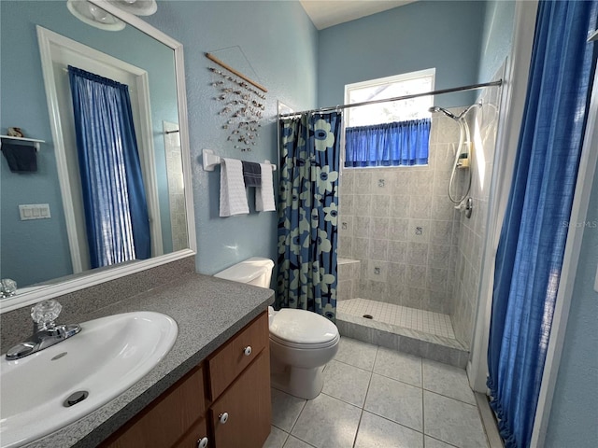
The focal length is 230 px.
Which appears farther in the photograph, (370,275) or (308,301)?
(370,275)

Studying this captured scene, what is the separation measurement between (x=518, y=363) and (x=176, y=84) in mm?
1965

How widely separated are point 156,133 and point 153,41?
0.40 meters

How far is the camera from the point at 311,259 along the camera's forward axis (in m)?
1.96

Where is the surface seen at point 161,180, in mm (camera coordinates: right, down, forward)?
(-653, -206, 1104)

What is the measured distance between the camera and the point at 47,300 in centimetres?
73

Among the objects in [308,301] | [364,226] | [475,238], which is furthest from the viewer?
[364,226]

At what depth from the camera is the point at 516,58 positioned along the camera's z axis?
1.14 m

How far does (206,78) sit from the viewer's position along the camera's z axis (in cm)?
128

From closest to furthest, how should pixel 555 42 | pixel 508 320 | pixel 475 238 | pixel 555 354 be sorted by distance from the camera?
pixel 555 354
pixel 555 42
pixel 508 320
pixel 475 238

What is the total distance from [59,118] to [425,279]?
2.76 metres

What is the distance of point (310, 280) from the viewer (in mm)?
1987

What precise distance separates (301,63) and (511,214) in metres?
2.11

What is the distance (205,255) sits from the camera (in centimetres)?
136

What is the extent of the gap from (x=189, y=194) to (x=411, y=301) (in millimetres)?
2346

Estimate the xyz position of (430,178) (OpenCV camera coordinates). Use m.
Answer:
(1.27, -0.44, 2.25)

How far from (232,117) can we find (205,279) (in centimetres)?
99

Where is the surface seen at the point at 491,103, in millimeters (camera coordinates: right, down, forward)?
(1238, -780, 1502)

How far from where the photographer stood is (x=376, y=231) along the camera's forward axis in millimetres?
2529

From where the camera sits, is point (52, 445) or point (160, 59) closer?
point (52, 445)

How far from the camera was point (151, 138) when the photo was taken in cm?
106

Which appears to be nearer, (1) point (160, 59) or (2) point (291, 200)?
(1) point (160, 59)

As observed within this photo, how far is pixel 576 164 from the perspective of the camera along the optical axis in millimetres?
728
